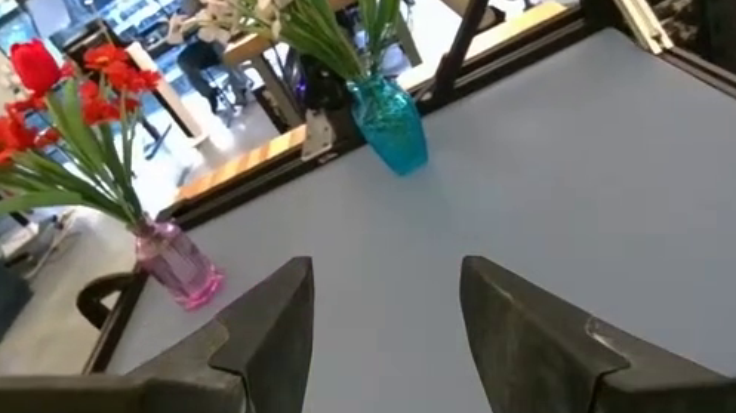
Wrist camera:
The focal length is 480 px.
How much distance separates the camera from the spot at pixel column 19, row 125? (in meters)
0.432m
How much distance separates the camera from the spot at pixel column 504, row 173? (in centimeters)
50.0cm
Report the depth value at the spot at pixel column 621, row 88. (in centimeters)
51.6cm
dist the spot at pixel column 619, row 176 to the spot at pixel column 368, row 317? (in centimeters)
25.2cm
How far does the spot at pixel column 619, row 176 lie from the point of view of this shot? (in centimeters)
42.4cm
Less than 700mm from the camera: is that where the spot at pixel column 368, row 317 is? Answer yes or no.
Yes
